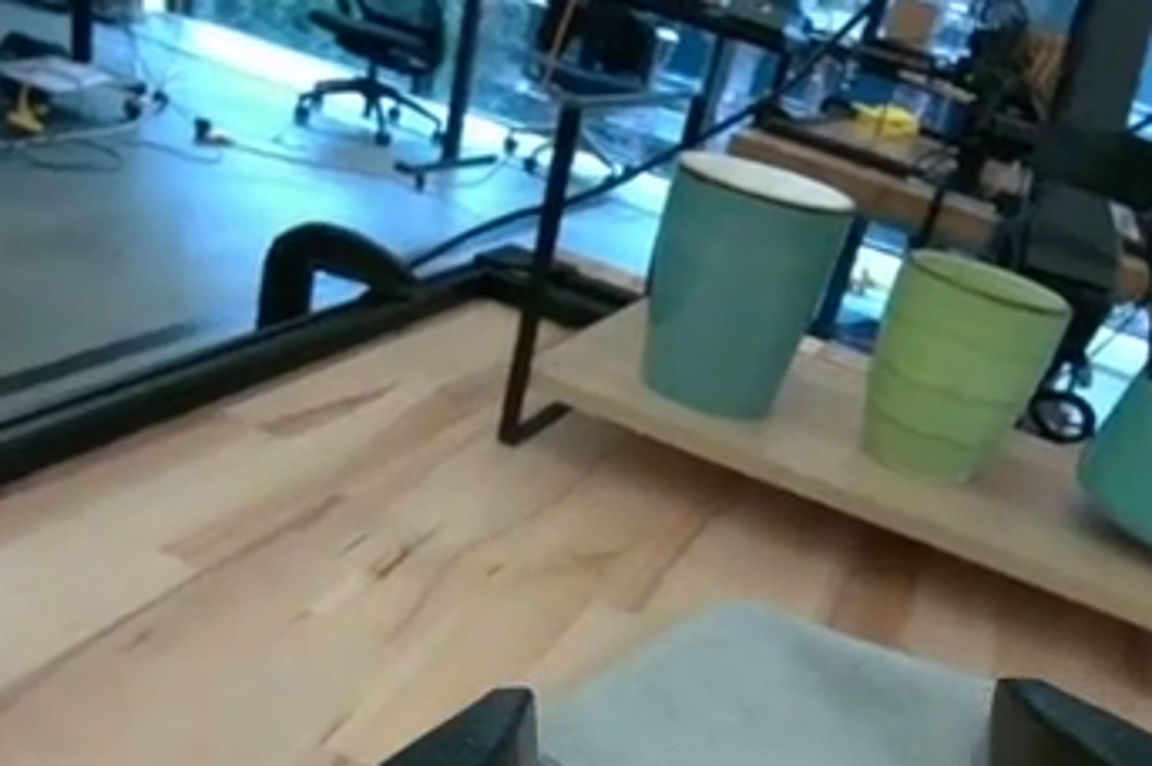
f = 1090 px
Of the grey-blue cloth and the light green mug at (972, 324), the camera is closer to the grey-blue cloth.
In reality, the light green mug at (972, 324) is 3.2 in wide.
The real-world distance between the light green mug at (972, 324) and the grey-blue cloth at (764, 754) is approximately 10.0 in.
In this image, the depth of the teal-blue mug at (757, 223) is roughly 20.8 in.
